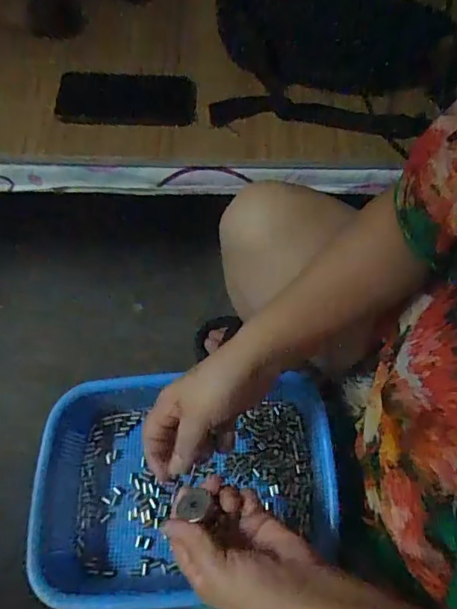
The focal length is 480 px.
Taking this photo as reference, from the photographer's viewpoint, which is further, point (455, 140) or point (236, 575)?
point (236, 575)

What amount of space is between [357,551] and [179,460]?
0.678 feet

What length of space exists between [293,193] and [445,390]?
27.1 cm

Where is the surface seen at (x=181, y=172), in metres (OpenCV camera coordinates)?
(-0.054, -0.162, 0.585)

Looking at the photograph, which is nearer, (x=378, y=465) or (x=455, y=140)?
(x=455, y=140)

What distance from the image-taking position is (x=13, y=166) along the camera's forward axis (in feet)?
1.974

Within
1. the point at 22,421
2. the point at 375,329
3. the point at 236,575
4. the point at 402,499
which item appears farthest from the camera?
the point at 22,421

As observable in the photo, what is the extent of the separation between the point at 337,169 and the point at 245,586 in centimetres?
44.4

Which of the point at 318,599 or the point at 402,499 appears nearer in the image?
the point at 318,599

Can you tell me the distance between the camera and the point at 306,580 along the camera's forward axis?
1.151 ft

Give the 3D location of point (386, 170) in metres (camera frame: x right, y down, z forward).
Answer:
(0.195, -0.164, 0.563)

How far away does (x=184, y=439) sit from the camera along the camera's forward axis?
16.15 inches

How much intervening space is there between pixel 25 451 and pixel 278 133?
762 millimetres

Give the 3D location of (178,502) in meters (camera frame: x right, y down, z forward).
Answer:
(-0.038, 0.162, 0.406)

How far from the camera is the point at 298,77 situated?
565mm

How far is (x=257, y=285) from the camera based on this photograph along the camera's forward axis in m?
0.500

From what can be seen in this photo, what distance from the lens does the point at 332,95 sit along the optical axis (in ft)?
1.894

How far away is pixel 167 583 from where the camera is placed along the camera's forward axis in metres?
0.506

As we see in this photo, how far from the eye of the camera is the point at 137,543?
52.2 cm

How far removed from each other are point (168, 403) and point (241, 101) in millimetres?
379

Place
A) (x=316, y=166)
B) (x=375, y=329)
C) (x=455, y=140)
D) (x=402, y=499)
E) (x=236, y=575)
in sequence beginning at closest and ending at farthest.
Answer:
(x=455, y=140) → (x=236, y=575) → (x=402, y=499) → (x=375, y=329) → (x=316, y=166)

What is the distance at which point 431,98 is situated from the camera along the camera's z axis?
55.9 cm

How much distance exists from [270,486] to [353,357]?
0.168m
